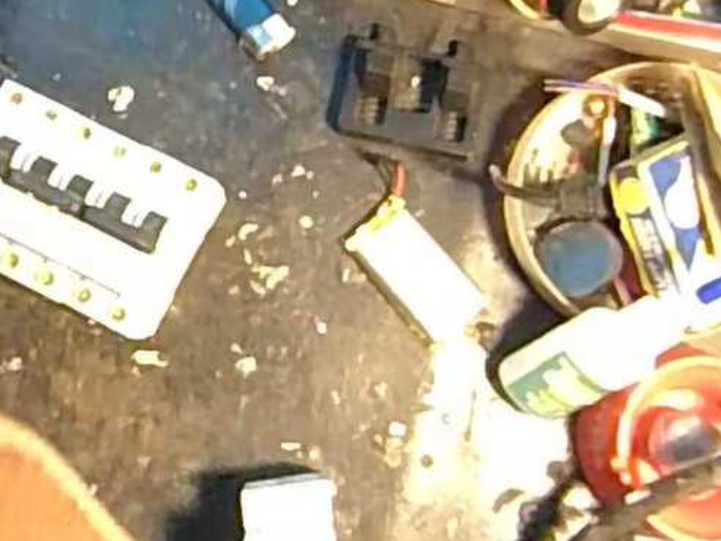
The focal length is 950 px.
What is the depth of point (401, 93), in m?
0.451
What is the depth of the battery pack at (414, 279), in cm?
45.3
